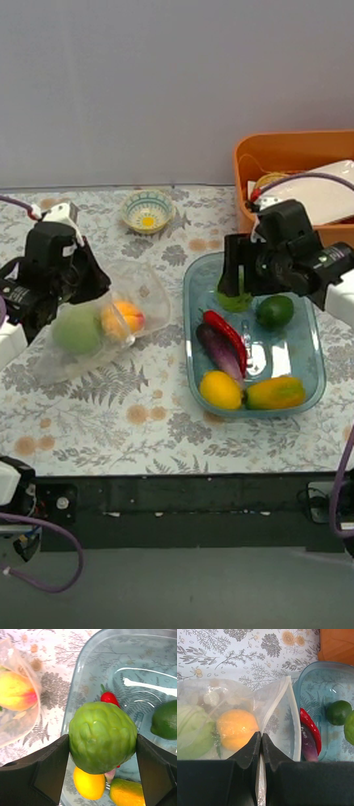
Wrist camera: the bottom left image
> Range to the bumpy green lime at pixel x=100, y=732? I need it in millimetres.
121 millimetres
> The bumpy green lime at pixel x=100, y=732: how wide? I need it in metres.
0.063 metres
